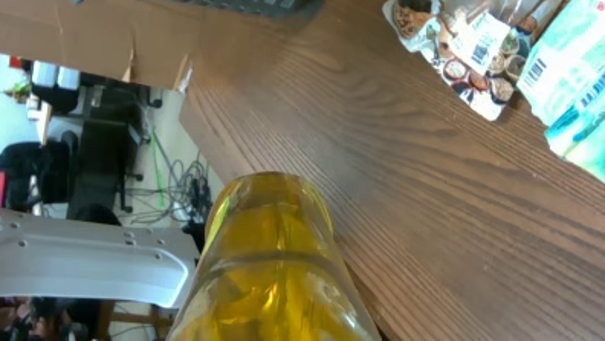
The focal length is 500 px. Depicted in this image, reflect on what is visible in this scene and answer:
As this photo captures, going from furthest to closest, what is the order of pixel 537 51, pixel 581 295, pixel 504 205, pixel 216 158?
1. pixel 216 158
2. pixel 504 205
3. pixel 537 51
4. pixel 581 295

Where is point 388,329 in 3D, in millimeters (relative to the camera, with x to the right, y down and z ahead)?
(83, 154, 475)

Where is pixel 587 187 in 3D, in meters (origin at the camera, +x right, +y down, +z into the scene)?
(0.195, 0.012, 0.340)

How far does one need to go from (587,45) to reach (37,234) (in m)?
0.42

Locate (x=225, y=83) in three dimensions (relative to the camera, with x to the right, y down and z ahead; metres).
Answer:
(-0.131, -0.148, 0.846)

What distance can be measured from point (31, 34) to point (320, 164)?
568 millimetres

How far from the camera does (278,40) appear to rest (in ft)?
2.34

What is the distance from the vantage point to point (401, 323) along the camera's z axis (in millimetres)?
465

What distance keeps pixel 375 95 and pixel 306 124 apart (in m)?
0.13

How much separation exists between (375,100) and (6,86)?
12.724 ft

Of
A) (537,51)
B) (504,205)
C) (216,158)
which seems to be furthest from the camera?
(216,158)

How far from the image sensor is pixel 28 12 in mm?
803

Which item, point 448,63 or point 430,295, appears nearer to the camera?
point 448,63

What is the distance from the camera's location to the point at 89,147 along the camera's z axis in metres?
3.75

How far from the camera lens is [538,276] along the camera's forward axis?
36.0cm

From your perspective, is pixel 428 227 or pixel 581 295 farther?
pixel 428 227

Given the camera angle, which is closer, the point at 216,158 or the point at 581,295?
the point at 581,295

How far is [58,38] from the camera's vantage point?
841 mm

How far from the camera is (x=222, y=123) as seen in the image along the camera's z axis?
0.84 m

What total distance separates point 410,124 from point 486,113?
0.342 ft

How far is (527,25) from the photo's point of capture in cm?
36.3

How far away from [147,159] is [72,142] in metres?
0.69

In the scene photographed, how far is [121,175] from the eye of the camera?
3.87m
